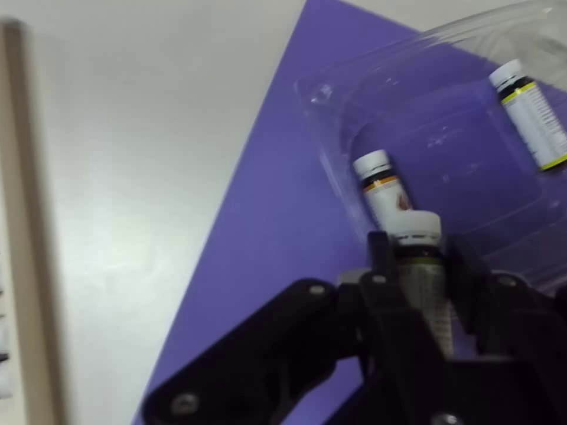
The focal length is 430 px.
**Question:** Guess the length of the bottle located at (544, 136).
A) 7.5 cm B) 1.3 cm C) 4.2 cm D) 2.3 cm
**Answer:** A

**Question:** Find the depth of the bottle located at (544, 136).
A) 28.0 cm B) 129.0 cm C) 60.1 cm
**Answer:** A

